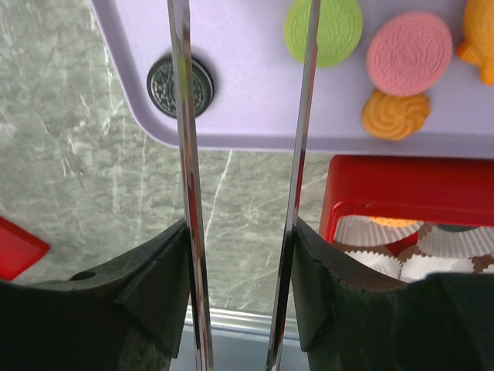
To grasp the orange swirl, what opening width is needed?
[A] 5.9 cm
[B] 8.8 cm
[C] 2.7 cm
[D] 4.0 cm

D

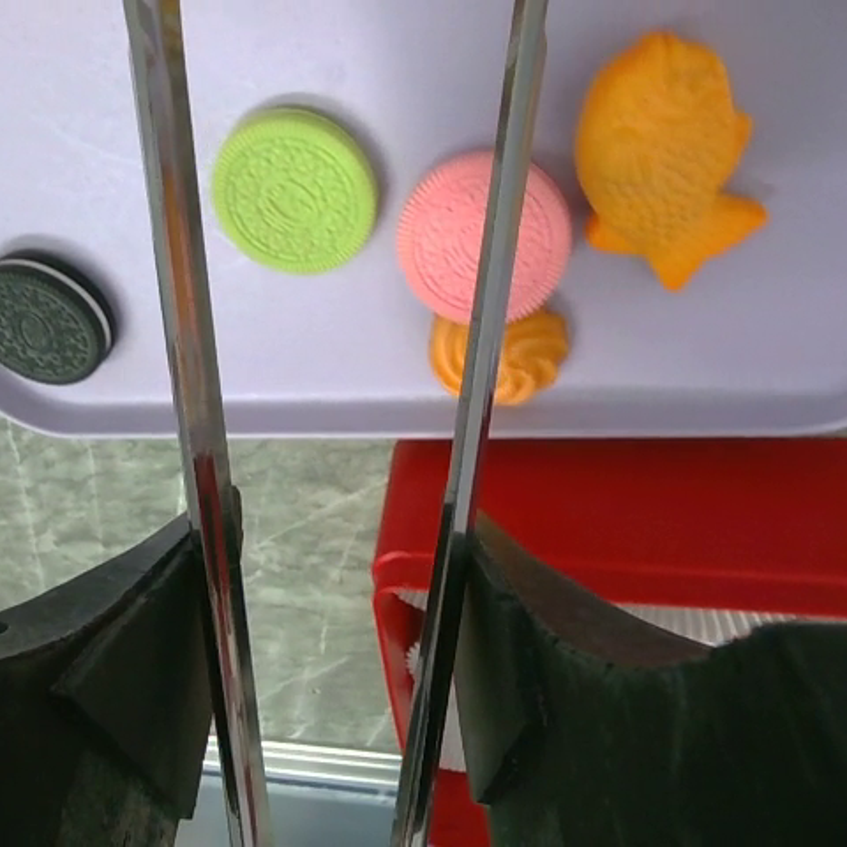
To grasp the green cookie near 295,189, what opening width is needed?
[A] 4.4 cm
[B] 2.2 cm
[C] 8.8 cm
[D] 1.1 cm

A

